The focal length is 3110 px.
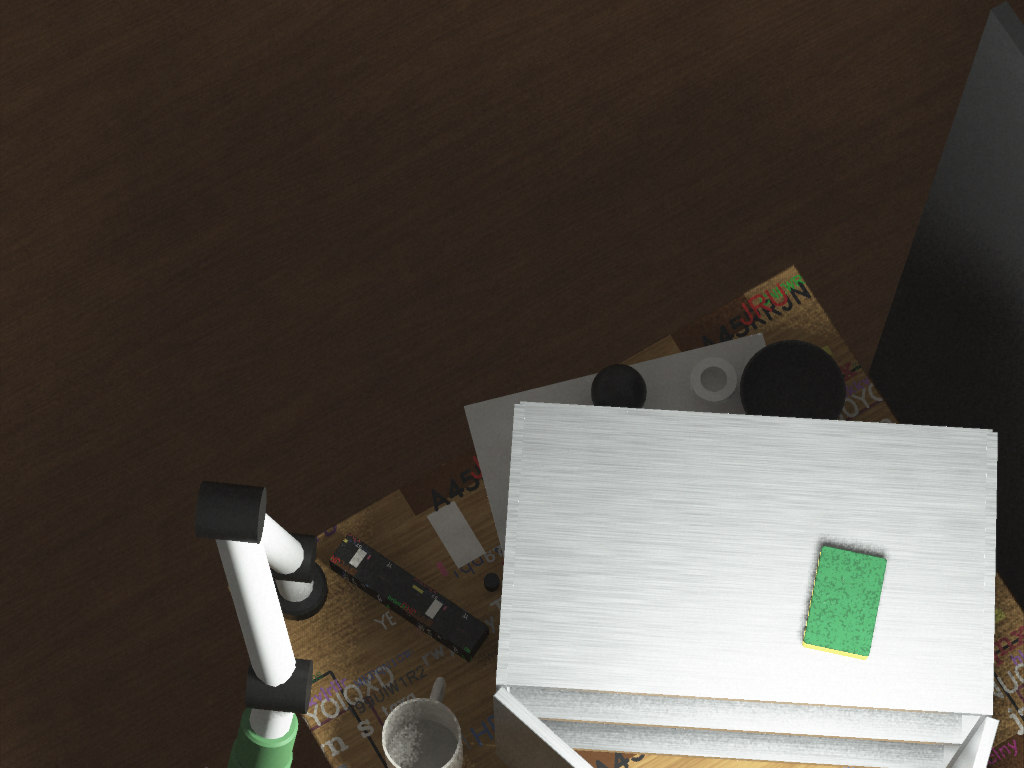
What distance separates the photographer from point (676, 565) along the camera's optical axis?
3325 millimetres

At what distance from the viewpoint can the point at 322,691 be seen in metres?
3.628

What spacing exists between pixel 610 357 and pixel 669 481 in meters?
1.241

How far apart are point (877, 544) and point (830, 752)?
1.188ft

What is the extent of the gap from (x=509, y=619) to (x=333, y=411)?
4.260 ft

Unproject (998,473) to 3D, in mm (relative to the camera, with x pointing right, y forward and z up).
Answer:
(662, 4232, -122)

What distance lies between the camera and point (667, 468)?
3358 millimetres

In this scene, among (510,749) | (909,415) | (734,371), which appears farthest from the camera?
(909,415)

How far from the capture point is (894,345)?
437.2cm

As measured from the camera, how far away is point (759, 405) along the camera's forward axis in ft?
12.207

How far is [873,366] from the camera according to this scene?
178.30 inches

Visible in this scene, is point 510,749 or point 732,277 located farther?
point 732,277

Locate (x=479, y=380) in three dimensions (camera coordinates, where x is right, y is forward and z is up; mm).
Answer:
(-48, 4576, 5)

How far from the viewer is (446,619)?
11.838ft

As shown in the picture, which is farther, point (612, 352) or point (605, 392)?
point (612, 352)

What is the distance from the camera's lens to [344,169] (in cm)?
467.9

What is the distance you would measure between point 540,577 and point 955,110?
164.3cm
